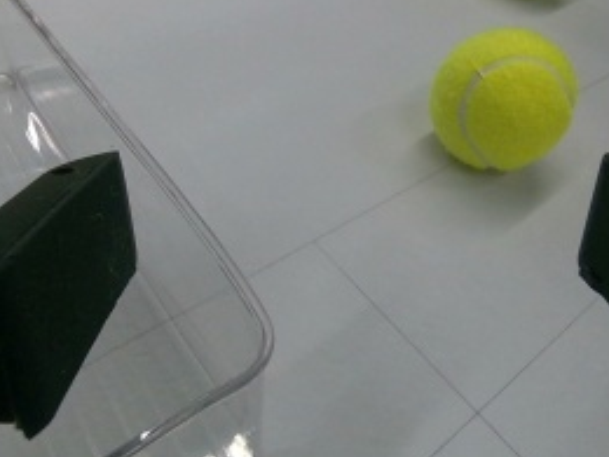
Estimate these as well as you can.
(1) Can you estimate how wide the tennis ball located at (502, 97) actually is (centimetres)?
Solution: 6.2 cm.
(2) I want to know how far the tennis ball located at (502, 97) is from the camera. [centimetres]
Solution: 21.4 cm.
